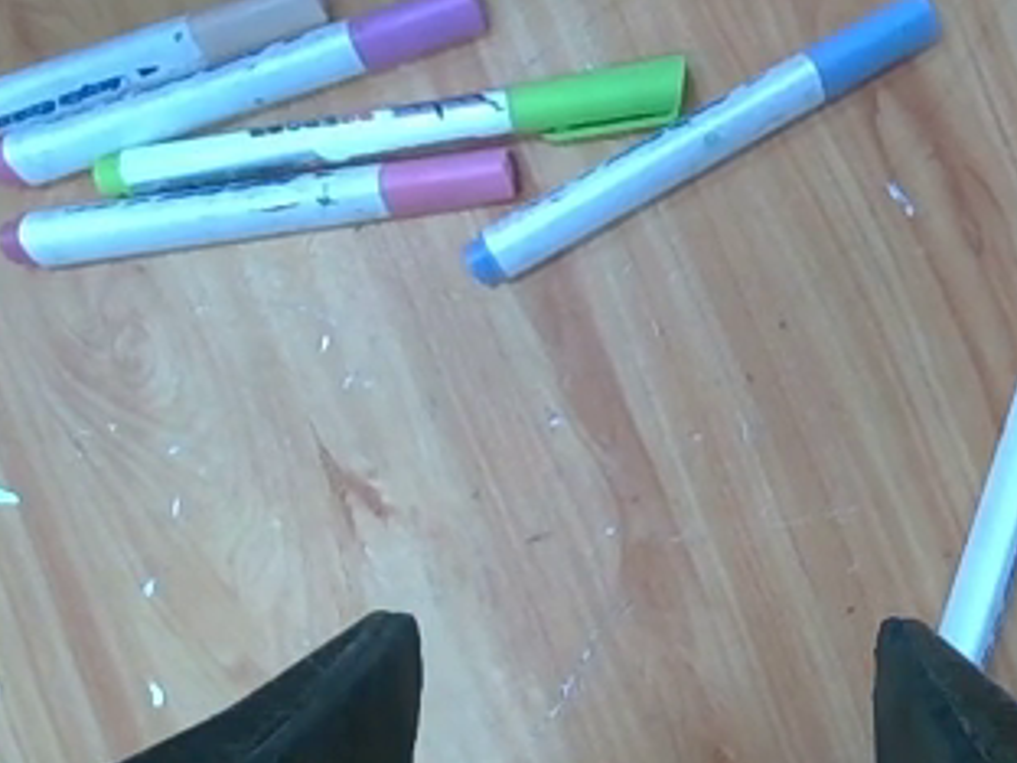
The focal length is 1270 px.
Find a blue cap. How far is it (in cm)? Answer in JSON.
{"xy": [898, 27], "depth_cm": 29.1}
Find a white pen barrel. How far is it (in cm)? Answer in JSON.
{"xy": [783, 92], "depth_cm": 29.2}
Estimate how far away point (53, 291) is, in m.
0.308
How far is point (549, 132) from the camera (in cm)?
29.9
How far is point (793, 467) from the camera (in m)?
0.307
